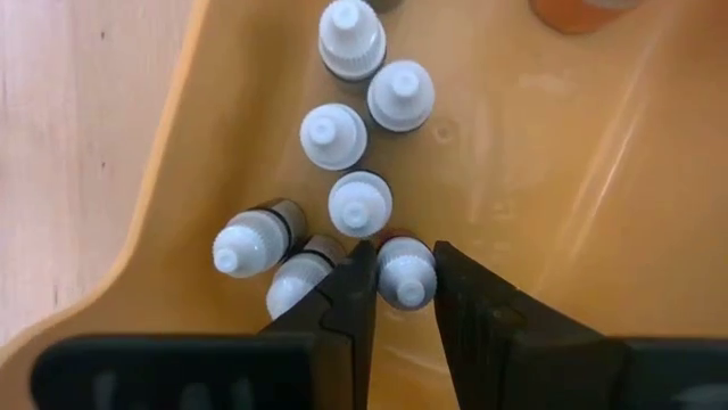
Quick one: is the white-capped bottle at [262, 234] under 37 mm wide? Return JSON. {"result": true}
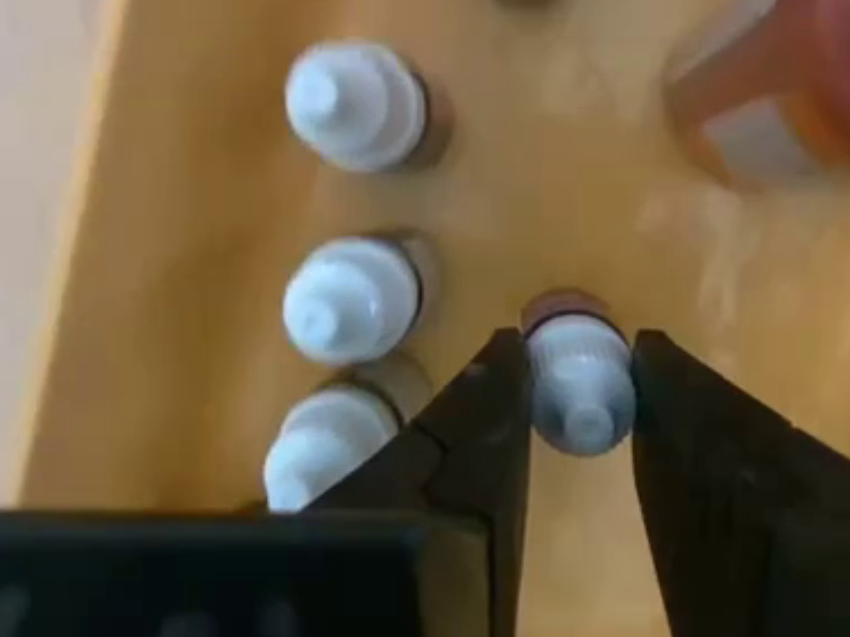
Quick one: is the white cap at [352, 89] under 30 mm wide? Return JSON. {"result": true}
